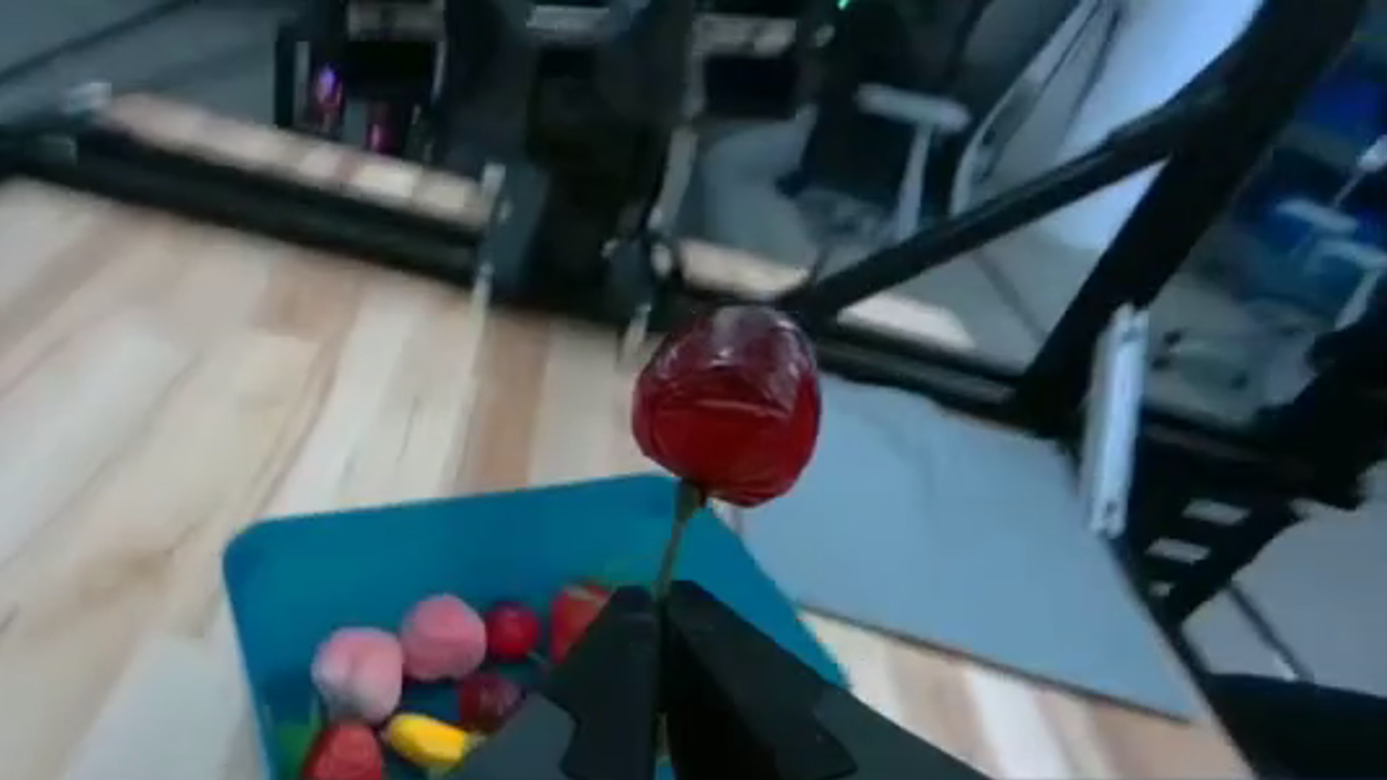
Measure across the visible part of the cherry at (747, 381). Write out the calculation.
Real size ≈ 2.5 cm
Edges: (684, 479), (787, 320)
Size in the image = √((787 − 684)² + (479 − 320)²) = 189 px
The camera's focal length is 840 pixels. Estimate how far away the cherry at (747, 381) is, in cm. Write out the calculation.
Depth = focal length × real size ÷ size in the image = 840 × 2.5 ÷ 189 = 11.1 cm
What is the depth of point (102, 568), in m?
0.32
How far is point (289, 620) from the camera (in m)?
0.29
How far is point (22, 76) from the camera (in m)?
2.56
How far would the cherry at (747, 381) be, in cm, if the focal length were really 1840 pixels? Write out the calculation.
Depth = focal length × real size ÷ size in the image = 1840 × 2.5 ÷ 189 = 24.3 cm
